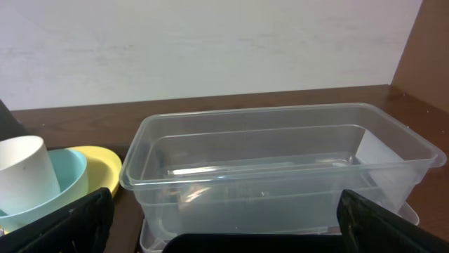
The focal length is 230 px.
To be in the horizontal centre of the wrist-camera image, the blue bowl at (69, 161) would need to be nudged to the right.
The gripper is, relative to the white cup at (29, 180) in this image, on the right.
